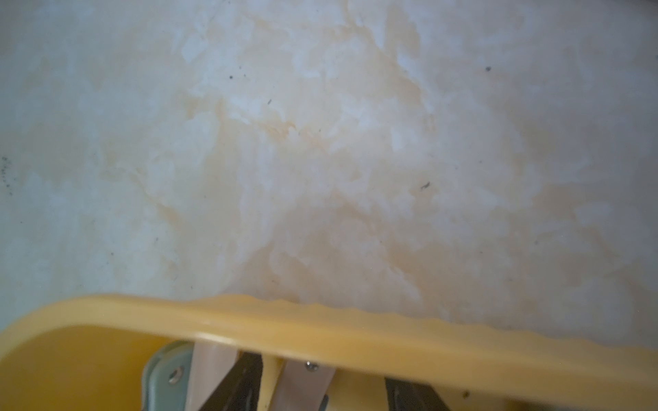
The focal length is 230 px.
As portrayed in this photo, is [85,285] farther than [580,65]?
Yes

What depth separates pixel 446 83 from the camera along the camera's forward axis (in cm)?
10.3

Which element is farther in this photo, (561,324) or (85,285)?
(85,285)

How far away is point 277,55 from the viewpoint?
0.121 m

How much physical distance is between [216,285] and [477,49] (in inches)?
6.30

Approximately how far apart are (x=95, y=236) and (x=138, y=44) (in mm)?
112

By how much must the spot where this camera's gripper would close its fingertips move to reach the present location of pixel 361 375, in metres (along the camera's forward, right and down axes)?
(0.001, 0.015, 0.011)

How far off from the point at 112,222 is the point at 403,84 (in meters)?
0.173

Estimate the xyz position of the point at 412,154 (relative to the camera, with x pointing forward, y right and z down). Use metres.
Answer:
(0.104, 0.039, -0.026)

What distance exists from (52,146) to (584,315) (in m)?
0.289

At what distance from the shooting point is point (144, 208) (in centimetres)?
13.0

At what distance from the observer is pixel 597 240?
0.088 m

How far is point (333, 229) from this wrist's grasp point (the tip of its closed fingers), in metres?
0.047

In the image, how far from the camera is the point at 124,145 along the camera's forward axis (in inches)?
5.36

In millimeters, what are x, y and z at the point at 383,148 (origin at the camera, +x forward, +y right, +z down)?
(107, 27, -30)

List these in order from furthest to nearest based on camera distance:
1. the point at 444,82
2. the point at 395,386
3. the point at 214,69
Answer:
the point at 214,69
the point at 444,82
the point at 395,386

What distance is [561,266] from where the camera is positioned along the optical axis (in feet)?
0.293

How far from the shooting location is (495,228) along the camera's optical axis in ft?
0.311

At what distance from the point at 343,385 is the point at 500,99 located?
0.132m

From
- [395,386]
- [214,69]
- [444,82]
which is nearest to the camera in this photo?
[395,386]

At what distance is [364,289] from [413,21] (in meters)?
0.119

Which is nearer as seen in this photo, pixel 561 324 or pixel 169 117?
pixel 561 324

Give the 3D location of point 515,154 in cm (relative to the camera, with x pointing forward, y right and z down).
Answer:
(9.6, 8.0, -2.4)

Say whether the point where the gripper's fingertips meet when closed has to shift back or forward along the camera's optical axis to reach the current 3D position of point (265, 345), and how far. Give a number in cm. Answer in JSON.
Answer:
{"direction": "back", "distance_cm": 3.6}

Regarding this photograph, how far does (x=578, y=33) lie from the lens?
95 mm

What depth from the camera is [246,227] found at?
0.117m

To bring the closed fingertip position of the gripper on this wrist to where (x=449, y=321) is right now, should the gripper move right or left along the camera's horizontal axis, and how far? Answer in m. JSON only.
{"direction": "right", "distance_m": 0.050}
